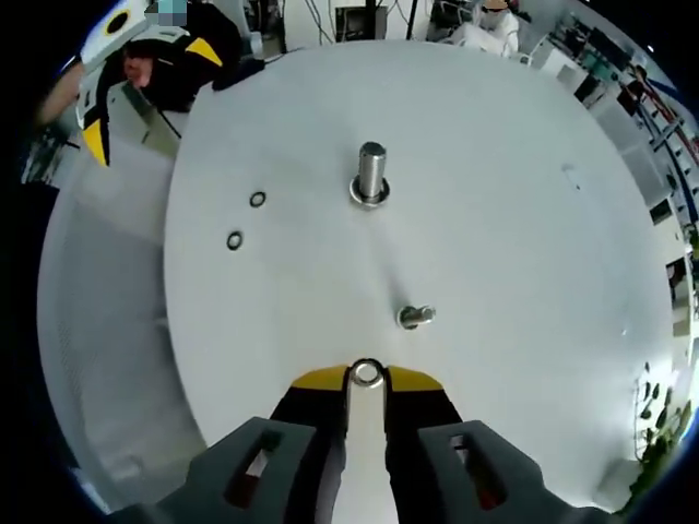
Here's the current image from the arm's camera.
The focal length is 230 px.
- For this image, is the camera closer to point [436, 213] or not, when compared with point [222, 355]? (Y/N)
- N
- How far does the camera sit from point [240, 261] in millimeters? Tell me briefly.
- 192 mm.
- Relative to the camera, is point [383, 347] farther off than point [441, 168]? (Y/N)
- N
